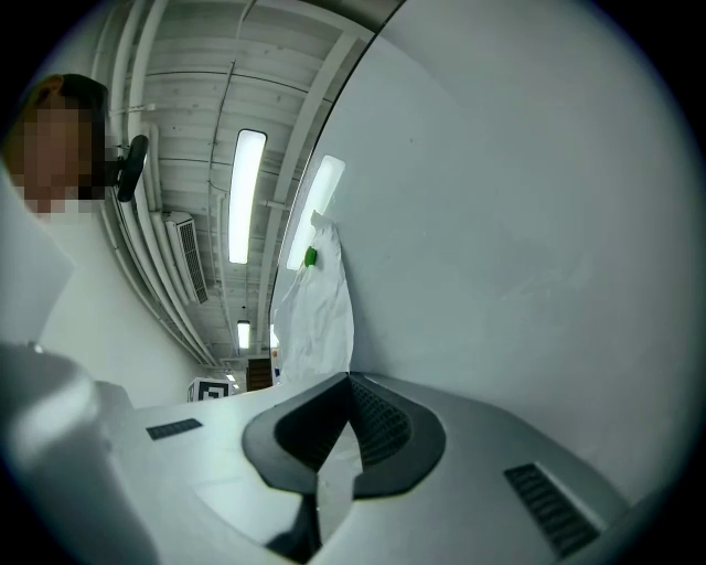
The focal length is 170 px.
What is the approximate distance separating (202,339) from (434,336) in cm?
445.5

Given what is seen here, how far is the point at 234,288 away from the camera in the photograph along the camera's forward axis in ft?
7.059

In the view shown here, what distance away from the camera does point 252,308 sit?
2.614 metres

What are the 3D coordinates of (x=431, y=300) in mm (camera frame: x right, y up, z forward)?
(38, -7, 74)

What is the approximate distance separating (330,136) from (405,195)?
0.906ft

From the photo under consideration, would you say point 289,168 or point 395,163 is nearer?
point 395,163

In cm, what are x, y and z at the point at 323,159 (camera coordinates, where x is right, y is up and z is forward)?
(-5.1, 22.6, 25.6)

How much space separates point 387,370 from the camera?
93mm

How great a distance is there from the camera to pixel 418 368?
0.075 m

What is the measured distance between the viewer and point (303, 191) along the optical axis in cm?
35.0

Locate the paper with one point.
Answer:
(314,310)

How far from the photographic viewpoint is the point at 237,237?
1322mm

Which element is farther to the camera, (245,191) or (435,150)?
(245,191)

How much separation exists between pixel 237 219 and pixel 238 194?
220mm

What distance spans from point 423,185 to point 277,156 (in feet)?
5.430

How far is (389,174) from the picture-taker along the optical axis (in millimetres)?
107

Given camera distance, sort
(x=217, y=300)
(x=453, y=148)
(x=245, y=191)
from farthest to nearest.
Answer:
(x=217, y=300) → (x=245, y=191) → (x=453, y=148)

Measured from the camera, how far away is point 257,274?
209.2 cm

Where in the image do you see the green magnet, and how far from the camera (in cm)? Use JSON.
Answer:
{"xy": [311, 257], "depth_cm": 19.1}
